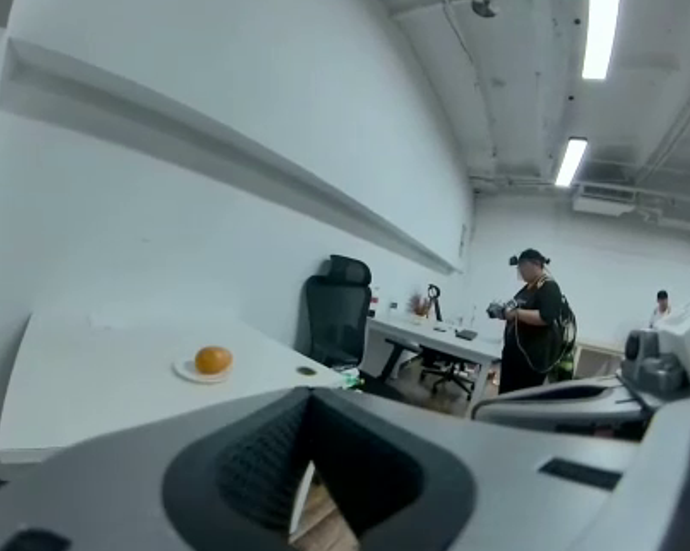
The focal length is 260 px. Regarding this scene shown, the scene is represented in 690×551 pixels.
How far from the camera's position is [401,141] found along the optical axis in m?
1.77

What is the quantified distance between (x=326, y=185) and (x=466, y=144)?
304.1cm

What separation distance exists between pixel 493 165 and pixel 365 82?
3015 mm

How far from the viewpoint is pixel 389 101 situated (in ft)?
5.12

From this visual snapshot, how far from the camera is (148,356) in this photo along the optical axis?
53.2 centimetres

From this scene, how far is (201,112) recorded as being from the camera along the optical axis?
633mm

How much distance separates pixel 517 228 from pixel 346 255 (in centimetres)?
417.8

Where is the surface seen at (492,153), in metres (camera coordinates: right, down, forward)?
(2.040, -1.632, 3.115)

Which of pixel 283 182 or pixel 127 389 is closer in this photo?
pixel 127 389

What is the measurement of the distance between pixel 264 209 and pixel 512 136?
12.009 ft

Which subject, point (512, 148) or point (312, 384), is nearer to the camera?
point (312, 384)

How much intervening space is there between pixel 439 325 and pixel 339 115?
1811 millimetres

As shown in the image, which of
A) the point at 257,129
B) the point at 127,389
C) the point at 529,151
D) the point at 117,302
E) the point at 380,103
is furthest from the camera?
the point at 529,151

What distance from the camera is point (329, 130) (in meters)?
1.13

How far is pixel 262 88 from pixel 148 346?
37.58 inches

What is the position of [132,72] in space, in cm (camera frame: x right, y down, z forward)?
(-55.6, -54.6, 43.7)

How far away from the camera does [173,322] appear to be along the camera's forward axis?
802 millimetres

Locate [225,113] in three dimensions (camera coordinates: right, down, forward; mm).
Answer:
(-383, -532, 698)

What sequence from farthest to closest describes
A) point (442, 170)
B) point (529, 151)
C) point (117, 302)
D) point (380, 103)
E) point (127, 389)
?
1. point (529, 151)
2. point (442, 170)
3. point (380, 103)
4. point (117, 302)
5. point (127, 389)

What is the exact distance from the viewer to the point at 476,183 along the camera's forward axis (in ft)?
14.23

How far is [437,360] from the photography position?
2.79m

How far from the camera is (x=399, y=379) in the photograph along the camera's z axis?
106.69 inches

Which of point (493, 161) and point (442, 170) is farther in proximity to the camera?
point (493, 161)
